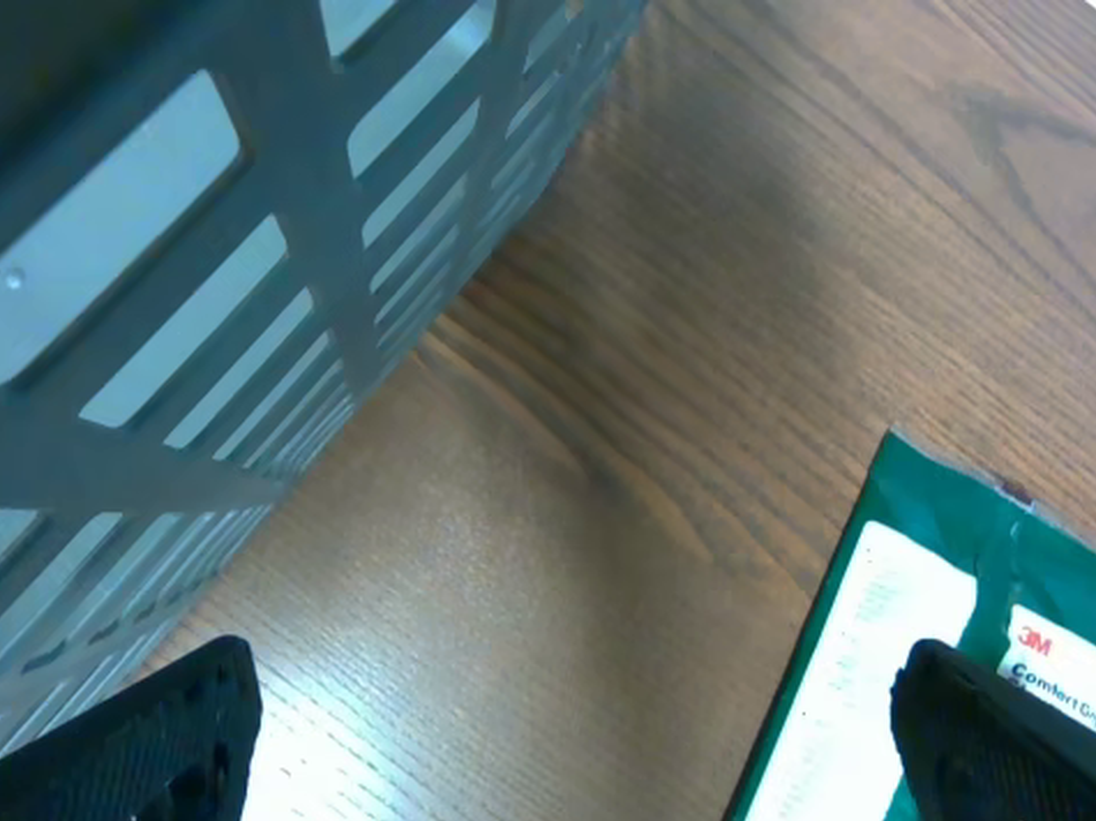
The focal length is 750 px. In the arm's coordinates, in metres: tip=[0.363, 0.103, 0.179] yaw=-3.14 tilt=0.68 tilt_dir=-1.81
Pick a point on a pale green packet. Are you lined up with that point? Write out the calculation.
Pale green packet: at (963, 573)
Spot straight below the gripper: (470, 608)
Error right in the image ≈ 0.199 m
Error up in the image ≈ 0.015 m
Image right, in the arm's axes = (cos(yaw), sin(yaw)) = (cos(-3.14), sin(-3.14)) = (-1.000, -0.002)
Image up, in the arm's axes = (-sin(yaw), cos(yaw)) = (0.002, -1.000)
Move = error right × image right + error up × image up = 0.199 × (-1.000, -0.002) + 0.015 × (0.002, -1.000) = (-0.199, -0.015) m
Target = tip + move = (0.363, 0.103) + (-0.199, -0.015) = (0.164, 0.088) m
Length of the move = √((-0.199)² + (-0.015)²) = 0.200 m
Lined up (within 0.02 m)? 0.200 ≥ 0.02, so no
